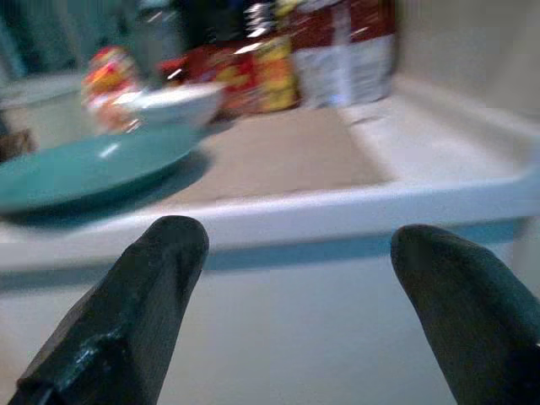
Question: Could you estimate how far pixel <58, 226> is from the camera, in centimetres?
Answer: 30.5 centimetres.

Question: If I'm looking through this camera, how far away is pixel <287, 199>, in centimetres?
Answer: 28.3 centimetres.

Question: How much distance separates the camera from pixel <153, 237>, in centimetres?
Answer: 8.2 centimetres.

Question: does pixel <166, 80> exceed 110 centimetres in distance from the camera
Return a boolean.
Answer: False

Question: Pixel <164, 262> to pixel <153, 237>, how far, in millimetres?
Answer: 11 millimetres.

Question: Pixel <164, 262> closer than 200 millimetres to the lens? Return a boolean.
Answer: True

